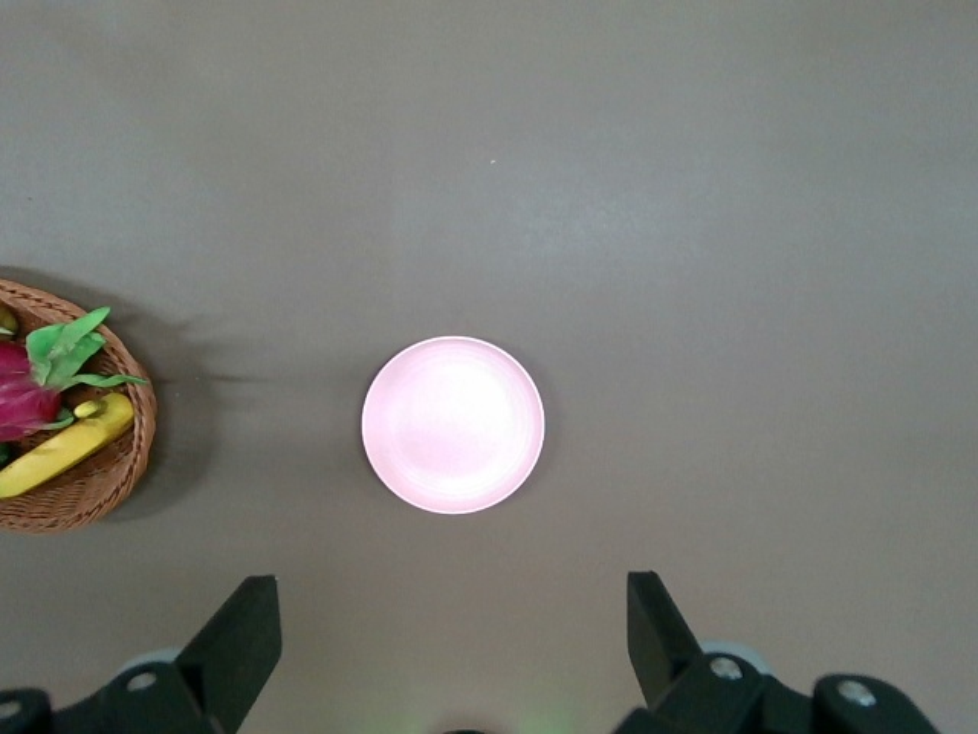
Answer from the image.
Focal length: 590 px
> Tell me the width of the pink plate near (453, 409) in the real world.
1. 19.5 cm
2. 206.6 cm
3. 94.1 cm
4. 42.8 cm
1. 19.5 cm
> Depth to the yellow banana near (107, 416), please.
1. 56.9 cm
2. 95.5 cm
1. 56.9 cm
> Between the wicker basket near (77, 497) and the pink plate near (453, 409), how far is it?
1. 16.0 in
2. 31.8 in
1. 16.0 in
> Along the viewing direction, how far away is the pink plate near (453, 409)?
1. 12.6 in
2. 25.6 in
2. 25.6 in
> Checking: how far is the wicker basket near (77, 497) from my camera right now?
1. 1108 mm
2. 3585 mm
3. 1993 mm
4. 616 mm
4. 616 mm
